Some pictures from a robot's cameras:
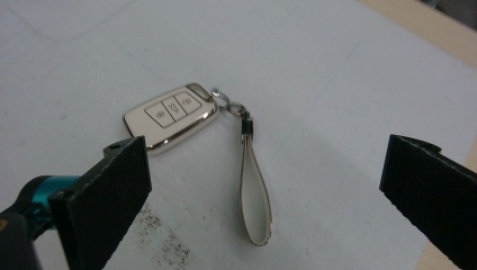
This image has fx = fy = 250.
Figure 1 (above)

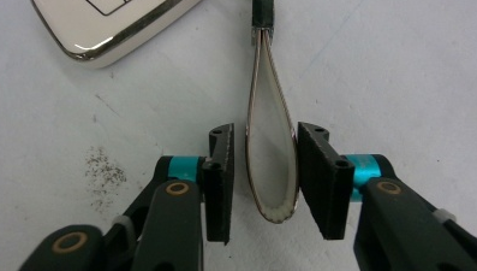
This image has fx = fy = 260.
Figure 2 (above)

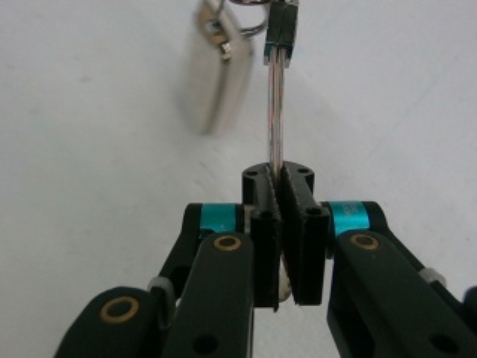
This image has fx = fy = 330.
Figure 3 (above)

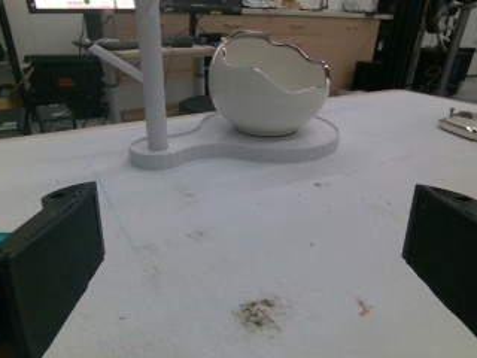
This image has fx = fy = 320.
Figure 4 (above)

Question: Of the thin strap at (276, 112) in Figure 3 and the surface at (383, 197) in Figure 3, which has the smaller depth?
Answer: The thin strap at (276, 112) in Figure 3.

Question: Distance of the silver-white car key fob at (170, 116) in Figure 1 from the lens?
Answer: Roughly 18.1 centimeters.

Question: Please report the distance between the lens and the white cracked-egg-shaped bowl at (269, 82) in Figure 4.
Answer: Roughly 31.5 centimeters.

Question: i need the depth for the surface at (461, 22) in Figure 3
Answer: Roughly 20.1 centimeters.

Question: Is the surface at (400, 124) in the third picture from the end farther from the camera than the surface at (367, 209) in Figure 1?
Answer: No.

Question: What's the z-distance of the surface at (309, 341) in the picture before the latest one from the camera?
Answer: Roughly 16.5 centimeters.

